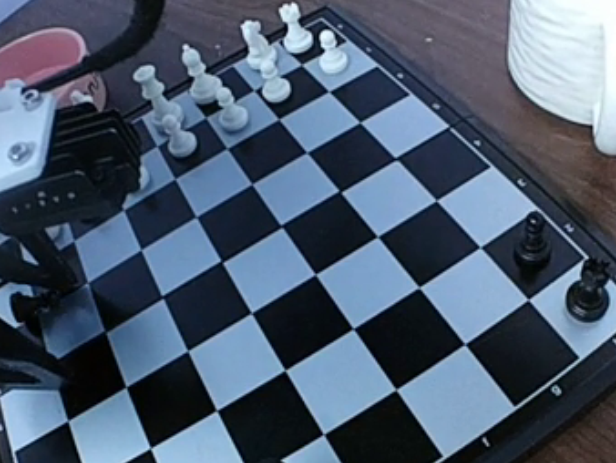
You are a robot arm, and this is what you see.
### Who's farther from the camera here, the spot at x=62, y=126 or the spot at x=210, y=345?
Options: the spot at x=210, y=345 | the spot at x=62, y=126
the spot at x=210, y=345

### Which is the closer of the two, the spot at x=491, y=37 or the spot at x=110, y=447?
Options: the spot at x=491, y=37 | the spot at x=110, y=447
the spot at x=110, y=447

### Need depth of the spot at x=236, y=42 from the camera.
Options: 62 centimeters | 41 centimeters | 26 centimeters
41 centimeters

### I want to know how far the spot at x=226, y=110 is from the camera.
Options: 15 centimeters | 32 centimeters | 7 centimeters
32 centimeters

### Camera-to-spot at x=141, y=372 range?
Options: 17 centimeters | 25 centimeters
25 centimeters

